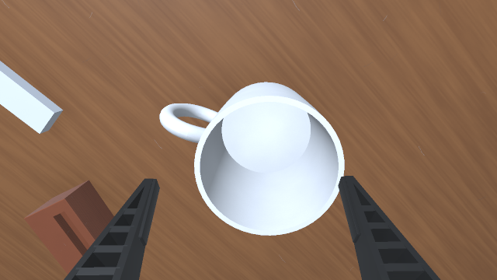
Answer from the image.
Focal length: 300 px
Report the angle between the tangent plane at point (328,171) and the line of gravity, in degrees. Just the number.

1

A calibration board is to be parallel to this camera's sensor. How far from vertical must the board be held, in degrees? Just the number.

73

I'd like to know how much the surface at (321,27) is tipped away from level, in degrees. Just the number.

0

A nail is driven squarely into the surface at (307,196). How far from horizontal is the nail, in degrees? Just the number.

1

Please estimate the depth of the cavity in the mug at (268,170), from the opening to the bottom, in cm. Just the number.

8

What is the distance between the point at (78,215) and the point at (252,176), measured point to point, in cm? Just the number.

15

